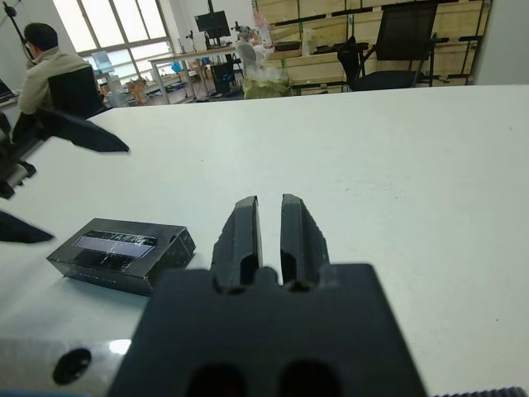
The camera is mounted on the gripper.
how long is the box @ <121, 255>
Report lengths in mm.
123 millimeters
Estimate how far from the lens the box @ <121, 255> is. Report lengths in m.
0.196 meters
